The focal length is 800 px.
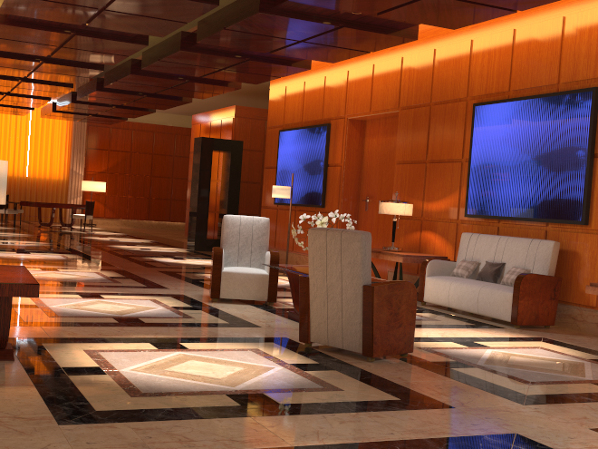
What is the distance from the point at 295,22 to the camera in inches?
375

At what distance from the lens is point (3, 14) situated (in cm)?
1060

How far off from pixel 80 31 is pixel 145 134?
17685 mm

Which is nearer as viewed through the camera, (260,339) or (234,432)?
(234,432)

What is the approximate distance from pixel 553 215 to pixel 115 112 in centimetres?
1462

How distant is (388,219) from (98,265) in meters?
4.60

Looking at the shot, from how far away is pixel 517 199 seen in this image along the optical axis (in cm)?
961

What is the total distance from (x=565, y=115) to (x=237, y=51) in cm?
508

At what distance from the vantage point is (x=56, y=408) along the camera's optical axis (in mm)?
4001

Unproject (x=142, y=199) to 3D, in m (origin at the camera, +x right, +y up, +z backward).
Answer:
(-5.64, 0.92, -28.66)

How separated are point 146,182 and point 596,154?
21.8m

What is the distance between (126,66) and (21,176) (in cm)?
1365

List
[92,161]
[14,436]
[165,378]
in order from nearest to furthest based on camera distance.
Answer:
[14,436] → [165,378] → [92,161]

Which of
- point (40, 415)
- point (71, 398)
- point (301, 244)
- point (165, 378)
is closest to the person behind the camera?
point (40, 415)

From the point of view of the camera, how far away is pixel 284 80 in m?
15.7

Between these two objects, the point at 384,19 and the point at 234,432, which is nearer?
the point at 234,432

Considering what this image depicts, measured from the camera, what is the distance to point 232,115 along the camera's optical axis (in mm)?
19952

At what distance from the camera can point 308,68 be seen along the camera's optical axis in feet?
41.6

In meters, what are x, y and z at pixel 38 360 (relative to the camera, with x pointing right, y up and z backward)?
(-1.68, -0.88, -5.09)

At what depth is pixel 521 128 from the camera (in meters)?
9.62

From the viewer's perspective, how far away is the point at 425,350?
264 inches

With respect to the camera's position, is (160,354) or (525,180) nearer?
(160,354)

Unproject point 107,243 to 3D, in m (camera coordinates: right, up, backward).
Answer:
(-4.31, -0.43, -17.83)
